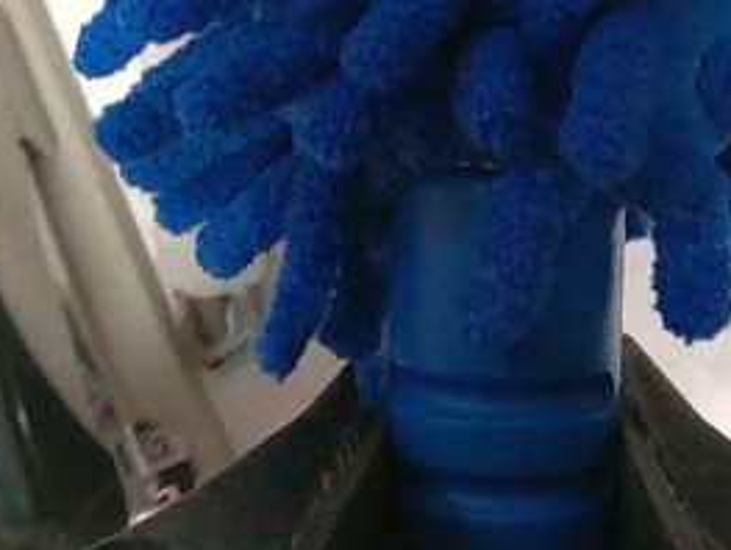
Comparing the spot at [429, 490] and the spot at [95, 334], the smaller distance from the camera belongs to the spot at [429, 490].
The range from the camera to the spot at [421, 331] is 113 mm.
From the lens, the spot at [598, 231] is about 109 mm away.
The spot at [687, 20] has a depth from the camera of 98 mm.
The camera is separated from the spot at [696, 187] by 99 mm.
The spot at [40, 401] sits 234 mm from the camera.
